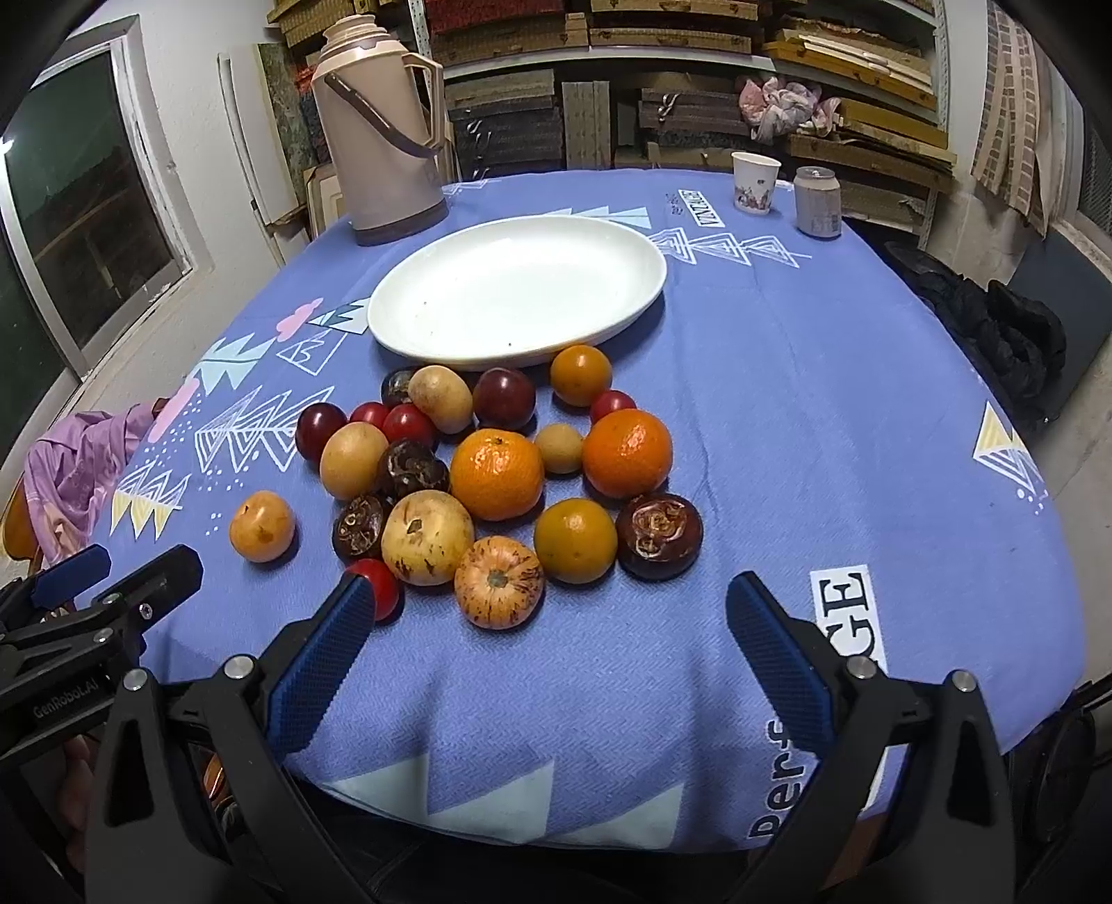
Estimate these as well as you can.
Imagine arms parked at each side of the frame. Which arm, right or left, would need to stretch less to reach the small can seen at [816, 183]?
Right

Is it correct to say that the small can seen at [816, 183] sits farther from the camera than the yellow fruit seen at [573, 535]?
Yes

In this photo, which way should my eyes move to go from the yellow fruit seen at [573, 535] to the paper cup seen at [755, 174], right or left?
Right

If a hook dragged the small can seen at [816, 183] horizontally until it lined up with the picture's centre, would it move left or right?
Left

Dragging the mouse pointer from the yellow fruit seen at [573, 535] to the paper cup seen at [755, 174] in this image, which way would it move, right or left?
Right

